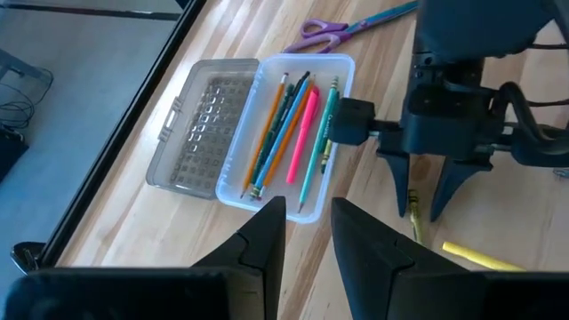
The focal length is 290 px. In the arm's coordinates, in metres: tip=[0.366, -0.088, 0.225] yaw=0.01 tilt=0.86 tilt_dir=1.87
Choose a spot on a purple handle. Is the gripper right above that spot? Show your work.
Purple handle: pixel (329, 27)
Going straight down, the gripper lands at: (366, 272)
Gap right in the picture ≈ -0.009 m
Gap up in the picture ≈ 0.336 m
Picture right, in the arm's axes = (cos(yaw), sin(yaw)) = (cos(0.01), sin(0.01)) = (1.000, 0.010)
Picture up, in the arm's axes = (-sin(yaw), cos(yaw)) = (-0.010, 1.000)
Move = gap right · picture right + gap up · picture up = -0.009 · (1.000, 0.010) + 0.336 · (-0.010, 1.000) = (-0.012, 0.336) m
Goal = tip + move = (0.366, -0.088) + (-0.012, 0.336) = (0.354, 0.248) m
Length of the move = √((-0.012)² + 0.336²) = 0.336 m
Lined up (within 0.02 m)? 0.336 ≥ 0.02, so no
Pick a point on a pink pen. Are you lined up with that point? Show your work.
Pink pen: pixel (311, 111)
Going straight down, the gripper lands at: (366, 272)
Gap right in the picture ≈ -0.045 m
Gap up in the picture ≈ 0.199 m
Picture right, in the arm's axes = (cos(yaw), sin(yaw)) = (cos(0.01), sin(0.01)) = (1.000, 0.010)
Picture up, in the arm's axes = (-sin(yaw), cos(yaw)) = (-0.010, 1.000)
Move = gap right · picture right + gap up · picture up = -0.045 · (1.000, 0.010) + 0.199 · (-0.010, 1.000) = (-0.047, 0.199) m
Goal = tip + move = (0.366, -0.088) + (-0.047, 0.199) = (0.319, 0.111) m
Length of the move = √((-0.047)² + 0.199²) = 0.204 m
Lined up (within 0.02 m)? 0.204 ≥ 0.02, so no
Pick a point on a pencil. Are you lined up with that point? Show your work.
Pencil: pixel (285, 76)
Going straight down, the gripper lands at: (366, 272)
Gap right in the picture ≈ -0.079 m
Gap up in the picture ≈ 0.268 m
Picture right, in the arm's axes = (cos(yaw), sin(yaw)) = (cos(0.01), sin(0.01)) = (1.000, 0.010)
Picture up, in the arm's axes = (-sin(yaw), cos(yaw)) = (-0.010, 1.000)
Move = gap right · picture right + gap up · picture up = -0.079 · (1.000, 0.010) + 0.268 · (-0.010, 1.000) = (-0.082, 0.267) m
Goal = tip + move = (0.366, -0.088) + (-0.082, 0.267) = (0.284, 0.179) m
Length of the move = √((-0.082)² + 0.267²) = 0.279 m
Lined up (within 0.02 m)? 0.279 ≥ 0.02, so no
